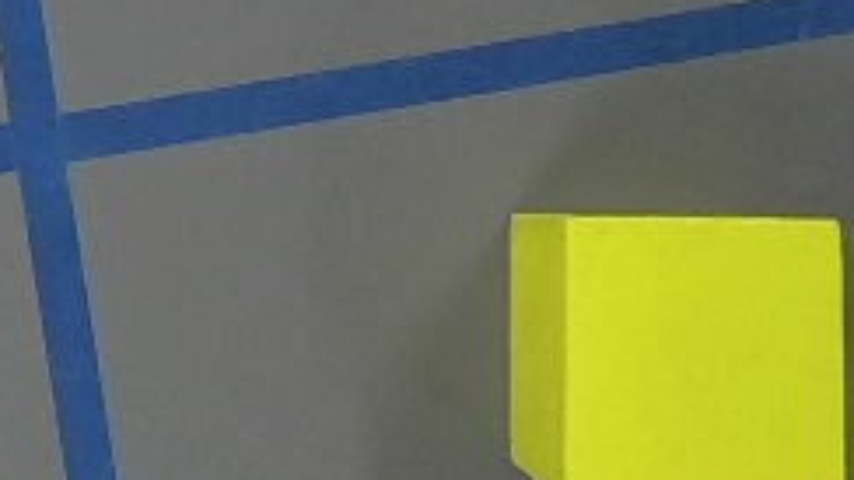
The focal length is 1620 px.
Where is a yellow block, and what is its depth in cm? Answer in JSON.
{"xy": [677, 345], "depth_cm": 28.4}
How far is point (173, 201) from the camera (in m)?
0.330
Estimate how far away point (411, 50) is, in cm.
33.4
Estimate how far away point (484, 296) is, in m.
0.333
